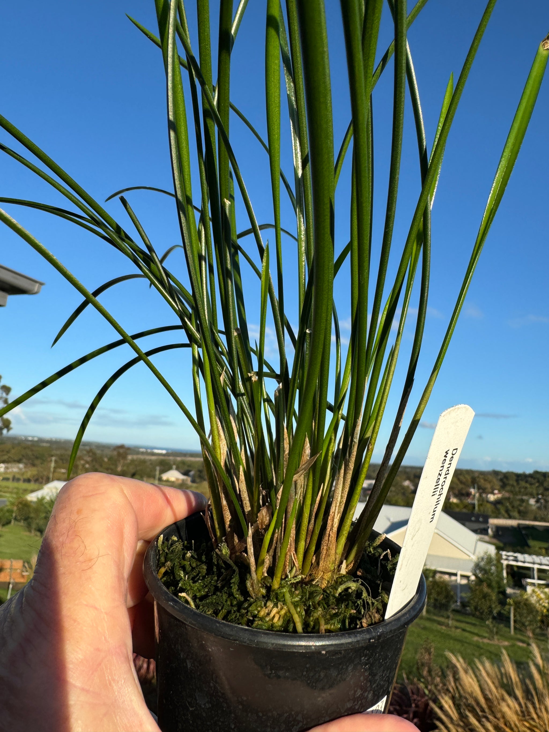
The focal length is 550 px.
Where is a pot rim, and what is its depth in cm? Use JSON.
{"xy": [277, 637], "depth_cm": 18.7}
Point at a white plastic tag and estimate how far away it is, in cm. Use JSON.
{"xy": [429, 502], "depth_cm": 19.1}
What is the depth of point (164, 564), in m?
0.20
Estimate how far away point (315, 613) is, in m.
0.19
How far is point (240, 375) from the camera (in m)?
0.20
